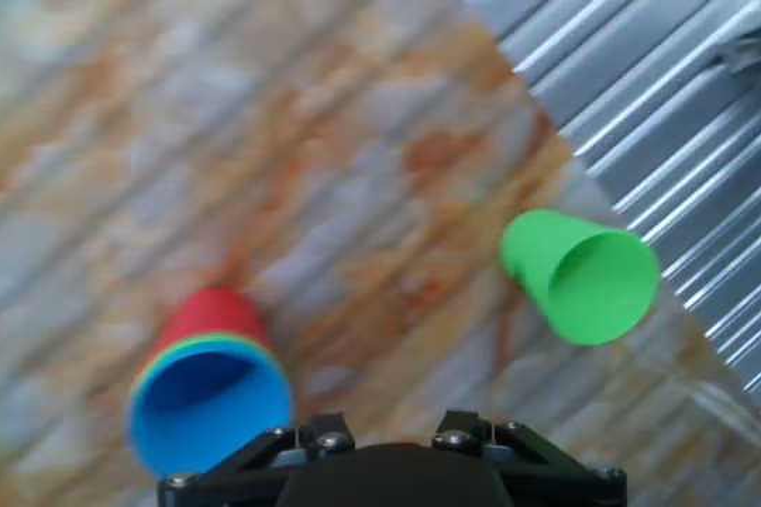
Operator: the green cup at (581, 265) how wide
Robot: About 9.8 centimetres.
Operator: Could you estimate how far the green cup at (581, 265) is from the camera?
Robot: About 45.2 centimetres.
